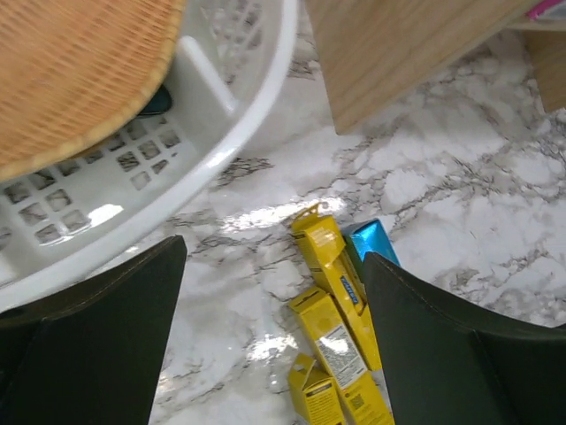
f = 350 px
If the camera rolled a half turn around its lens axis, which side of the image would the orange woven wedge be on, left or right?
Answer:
right
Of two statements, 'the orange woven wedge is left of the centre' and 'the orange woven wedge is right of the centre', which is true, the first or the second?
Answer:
the first
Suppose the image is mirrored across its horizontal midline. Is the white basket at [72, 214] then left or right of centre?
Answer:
left
